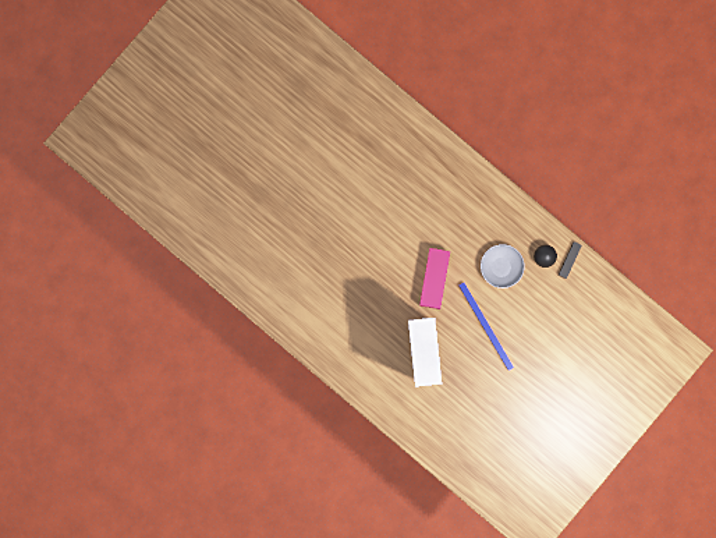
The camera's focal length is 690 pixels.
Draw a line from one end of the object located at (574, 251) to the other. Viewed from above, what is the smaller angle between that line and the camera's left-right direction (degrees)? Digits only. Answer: 65
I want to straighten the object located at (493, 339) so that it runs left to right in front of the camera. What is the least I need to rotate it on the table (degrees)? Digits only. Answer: 60
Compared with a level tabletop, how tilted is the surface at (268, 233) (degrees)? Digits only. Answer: 0
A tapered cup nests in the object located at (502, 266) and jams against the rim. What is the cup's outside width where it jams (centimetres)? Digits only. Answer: 8
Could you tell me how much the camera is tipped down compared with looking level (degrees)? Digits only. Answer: 82
